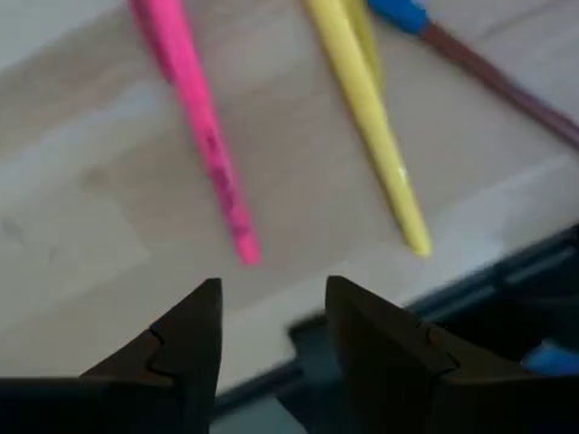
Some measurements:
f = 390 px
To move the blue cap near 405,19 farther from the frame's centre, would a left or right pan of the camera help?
Left.
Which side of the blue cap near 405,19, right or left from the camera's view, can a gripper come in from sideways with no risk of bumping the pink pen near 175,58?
Right.
